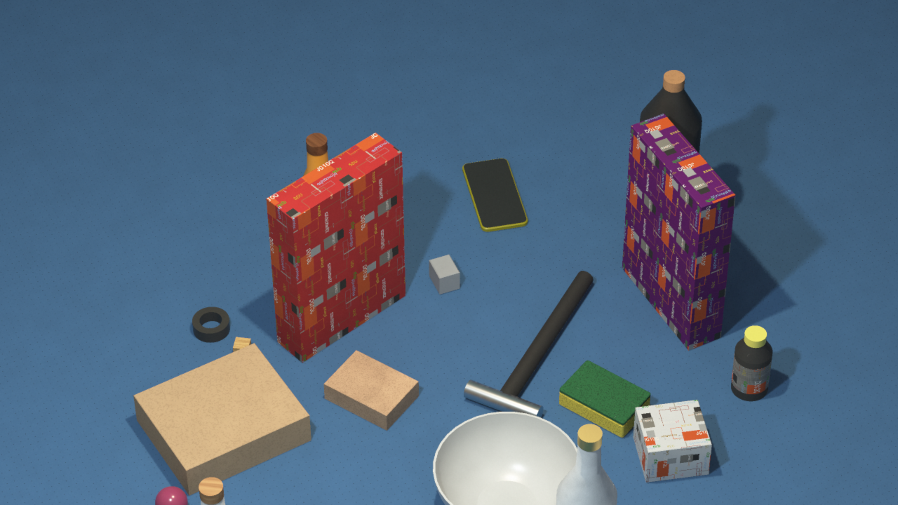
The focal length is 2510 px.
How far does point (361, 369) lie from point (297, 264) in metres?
0.190

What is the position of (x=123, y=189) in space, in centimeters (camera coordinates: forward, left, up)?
(380.0, 49.3, 9.5)

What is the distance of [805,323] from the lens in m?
3.594

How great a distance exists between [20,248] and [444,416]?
711 mm

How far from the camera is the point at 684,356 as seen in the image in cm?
354.9

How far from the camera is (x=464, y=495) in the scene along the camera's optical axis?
132.15 inches

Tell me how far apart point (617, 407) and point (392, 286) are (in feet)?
1.274

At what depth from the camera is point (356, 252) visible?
3.490 meters

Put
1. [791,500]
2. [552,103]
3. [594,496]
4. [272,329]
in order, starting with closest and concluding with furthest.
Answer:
1. [594,496]
2. [791,500]
3. [272,329]
4. [552,103]

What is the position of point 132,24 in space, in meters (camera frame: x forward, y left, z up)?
(4.078, 0.515, 0.370)

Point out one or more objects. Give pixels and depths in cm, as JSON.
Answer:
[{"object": "box", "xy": [672, 440], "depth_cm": 335.4}, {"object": "phone", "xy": [494, 195], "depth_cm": 377.5}]

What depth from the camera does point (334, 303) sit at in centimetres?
352.0

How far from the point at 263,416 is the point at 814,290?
2.741ft

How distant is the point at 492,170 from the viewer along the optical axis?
12.513 feet

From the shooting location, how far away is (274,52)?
4026 mm

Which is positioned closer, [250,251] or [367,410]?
[367,410]

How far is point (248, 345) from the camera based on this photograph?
11.612 feet

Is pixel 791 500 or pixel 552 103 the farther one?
pixel 552 103
